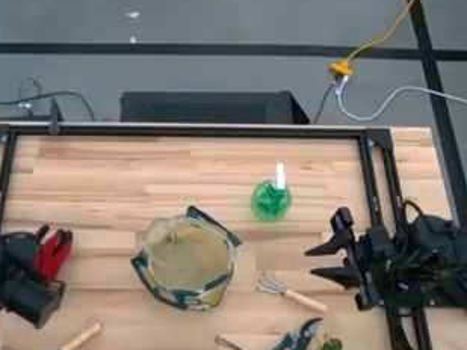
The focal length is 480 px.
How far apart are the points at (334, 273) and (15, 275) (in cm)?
52.6
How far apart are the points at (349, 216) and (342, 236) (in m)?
0.042
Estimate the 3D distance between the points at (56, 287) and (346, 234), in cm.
52.7
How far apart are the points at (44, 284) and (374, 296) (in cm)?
56.9
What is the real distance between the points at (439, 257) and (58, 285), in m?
0.666
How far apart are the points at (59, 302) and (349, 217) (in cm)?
54.3
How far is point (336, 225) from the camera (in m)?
0.913
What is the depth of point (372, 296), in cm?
78.9
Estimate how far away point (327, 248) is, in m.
0.851
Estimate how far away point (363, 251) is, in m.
0.838
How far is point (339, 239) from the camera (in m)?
0.847
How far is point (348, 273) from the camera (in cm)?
81.9
